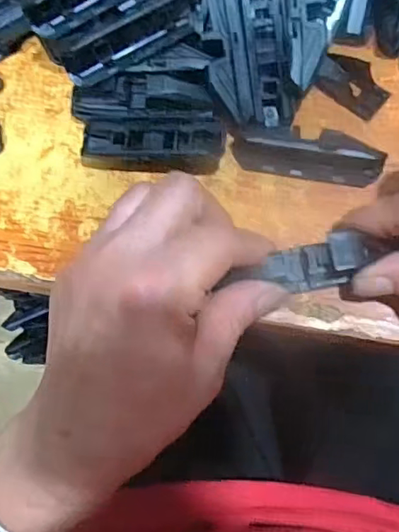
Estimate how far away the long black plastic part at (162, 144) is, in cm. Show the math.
Opposite edges: (82, 147), (225, 147)
Real size ~ 7.3 cm
Size in the image = 225 - 82 = 143 px
Focal length ~ 550 px
Distance = focal length * real size / size in the image = 550 * 7.3 / 143 = 28.1 cm
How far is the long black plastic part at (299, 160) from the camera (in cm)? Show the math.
Opposite edges: (232, 142), (384, 164)
Real size ~ 7.6 cm
Size in the image = sqrt((384 - 232)**2 + (164 - 142)**2) = 154 px
Distance = focal length * real size / size in the image = 550 * 7.6 / 154 = 27.1 cm
